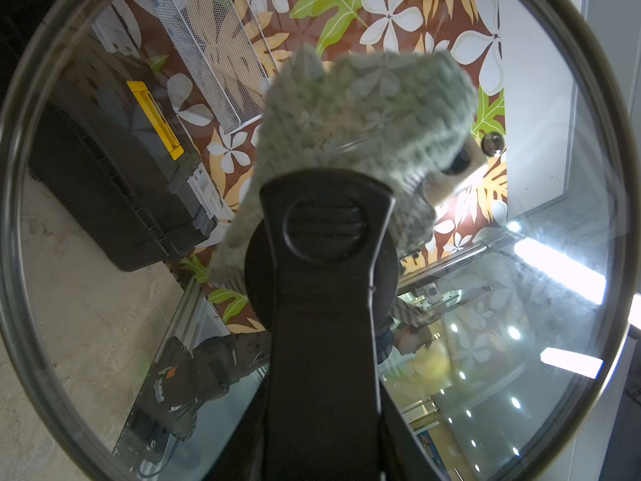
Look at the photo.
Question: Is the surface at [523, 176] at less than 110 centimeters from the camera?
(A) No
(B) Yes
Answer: (B) Yes

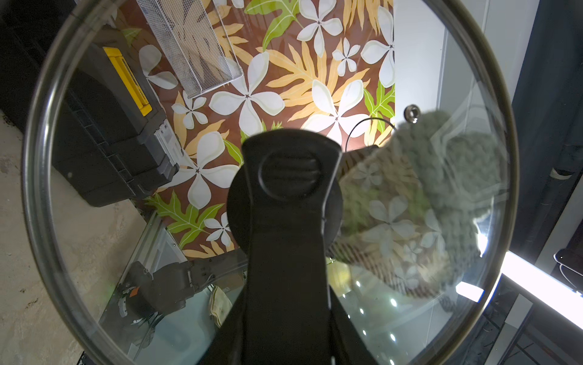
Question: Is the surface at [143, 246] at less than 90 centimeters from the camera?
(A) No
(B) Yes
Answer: (B) Yes

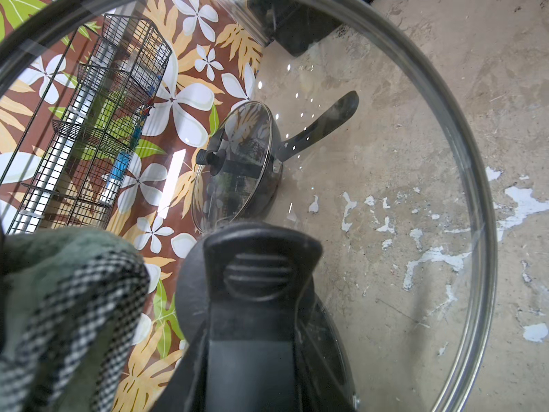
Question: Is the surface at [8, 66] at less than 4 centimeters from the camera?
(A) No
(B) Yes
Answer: (A) No

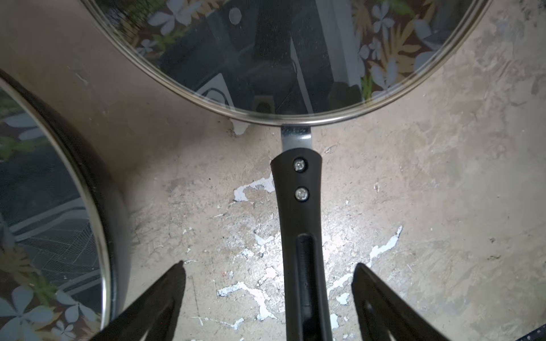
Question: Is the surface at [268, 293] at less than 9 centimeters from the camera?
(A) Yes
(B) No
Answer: (B) No

